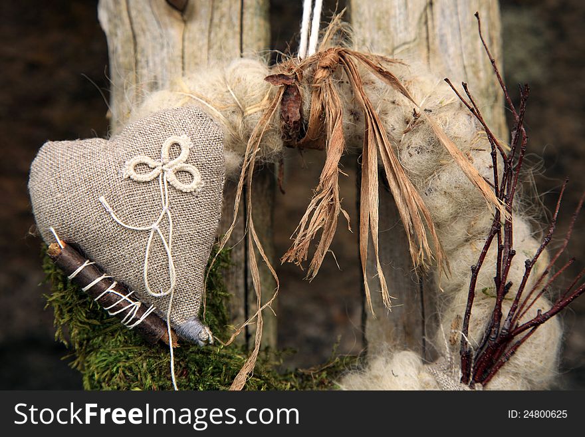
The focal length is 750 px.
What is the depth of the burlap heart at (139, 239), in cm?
37.8
